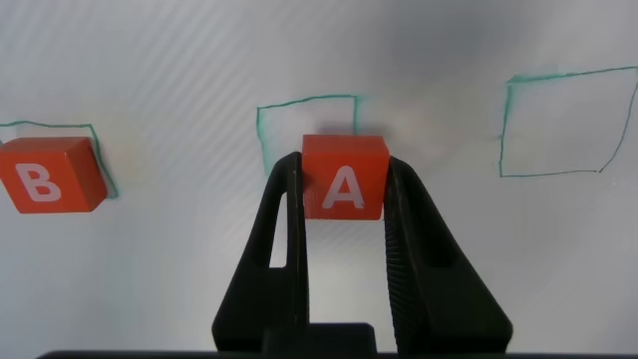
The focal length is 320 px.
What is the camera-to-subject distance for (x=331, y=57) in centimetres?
12.6

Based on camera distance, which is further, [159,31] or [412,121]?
[412,121]

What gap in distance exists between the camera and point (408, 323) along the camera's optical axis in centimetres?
7.7

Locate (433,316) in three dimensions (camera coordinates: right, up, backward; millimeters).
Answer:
(24, -28, -65)

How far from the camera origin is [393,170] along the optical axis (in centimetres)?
10.7

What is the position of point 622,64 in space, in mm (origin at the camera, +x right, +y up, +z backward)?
(129, 48, -133)

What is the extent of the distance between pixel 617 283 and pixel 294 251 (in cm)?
22.9

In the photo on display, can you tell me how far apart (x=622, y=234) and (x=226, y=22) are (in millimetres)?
232

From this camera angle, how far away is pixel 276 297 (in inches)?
2.87

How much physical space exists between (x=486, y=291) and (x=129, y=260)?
0.555 ft

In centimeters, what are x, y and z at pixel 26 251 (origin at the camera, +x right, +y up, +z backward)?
(-14.8, -3.8, -16.4)

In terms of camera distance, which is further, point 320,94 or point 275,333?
point 320,94

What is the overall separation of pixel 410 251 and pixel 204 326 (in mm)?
165

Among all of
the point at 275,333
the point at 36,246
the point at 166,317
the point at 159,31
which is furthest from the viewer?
the point at 166,317

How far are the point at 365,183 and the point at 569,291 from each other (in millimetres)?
180

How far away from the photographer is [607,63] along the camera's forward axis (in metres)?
0.133

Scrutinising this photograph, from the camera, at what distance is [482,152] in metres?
0.150

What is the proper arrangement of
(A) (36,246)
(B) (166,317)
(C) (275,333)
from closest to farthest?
(C) (275,333) → (A) (36,246) → (B) (166,317)

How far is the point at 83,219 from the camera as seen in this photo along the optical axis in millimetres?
156

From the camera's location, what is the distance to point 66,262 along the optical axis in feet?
0.552

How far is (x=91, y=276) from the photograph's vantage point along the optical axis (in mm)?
174

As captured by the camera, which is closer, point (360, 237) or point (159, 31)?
point (159, 31)
